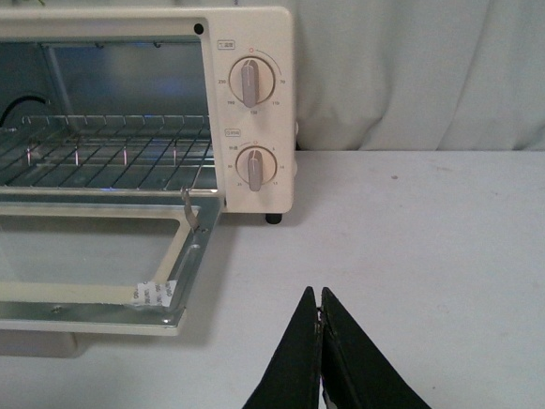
Locate the pale curtain and estimate the distance from the camera (inches).
column 427, row 68, 18.5 inches
Locate the oven with one point.
column 253, row 124
